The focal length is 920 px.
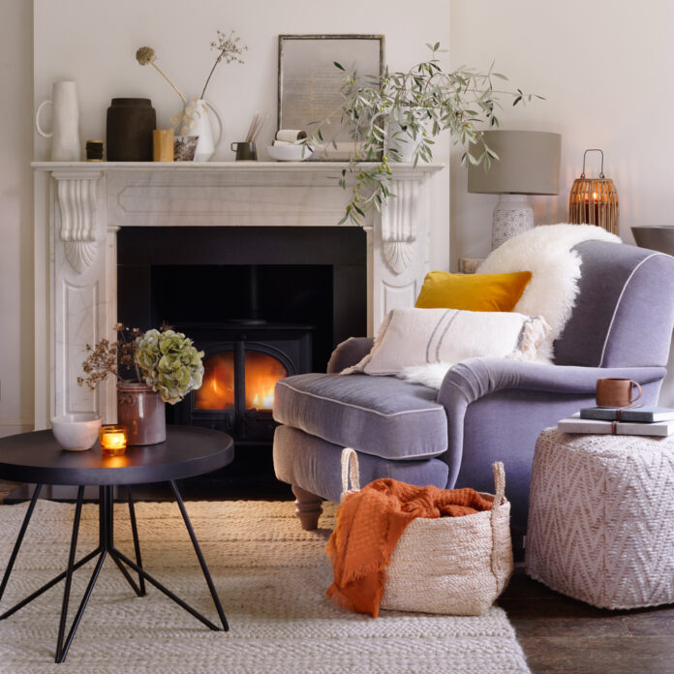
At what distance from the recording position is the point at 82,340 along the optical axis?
13.3 ft

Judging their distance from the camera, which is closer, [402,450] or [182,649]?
[182,649]

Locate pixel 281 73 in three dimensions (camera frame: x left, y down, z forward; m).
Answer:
(0.24, -1.16, 4.02)

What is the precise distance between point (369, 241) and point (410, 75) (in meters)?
0.73

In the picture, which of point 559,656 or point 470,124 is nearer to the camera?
point 559,656

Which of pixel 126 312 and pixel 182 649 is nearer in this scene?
pixel 182 649

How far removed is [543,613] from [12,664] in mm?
1260

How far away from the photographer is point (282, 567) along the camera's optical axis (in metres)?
2.63

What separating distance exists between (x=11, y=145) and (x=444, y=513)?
9.60ft

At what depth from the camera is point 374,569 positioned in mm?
2217

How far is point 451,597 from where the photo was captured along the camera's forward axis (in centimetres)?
222

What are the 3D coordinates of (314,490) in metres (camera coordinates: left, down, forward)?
(0.07, 0.47, 2.82)

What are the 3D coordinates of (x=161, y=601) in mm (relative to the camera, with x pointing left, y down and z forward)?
(449, 677, 2344)

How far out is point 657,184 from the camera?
13.7ft

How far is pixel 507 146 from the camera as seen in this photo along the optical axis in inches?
151

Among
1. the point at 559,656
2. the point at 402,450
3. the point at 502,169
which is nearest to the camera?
the point at 559,656

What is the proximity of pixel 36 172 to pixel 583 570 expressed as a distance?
2931mm

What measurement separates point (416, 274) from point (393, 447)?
1.68 m

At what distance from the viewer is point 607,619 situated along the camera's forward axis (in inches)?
89.0

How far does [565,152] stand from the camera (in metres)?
4.23

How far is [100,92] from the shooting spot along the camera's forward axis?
4047 millimetres

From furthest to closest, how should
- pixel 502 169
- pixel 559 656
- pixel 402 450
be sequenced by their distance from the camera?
pixel 502 169, pixel 402 450, pixel 559 656

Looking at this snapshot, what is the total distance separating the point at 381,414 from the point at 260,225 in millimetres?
1758
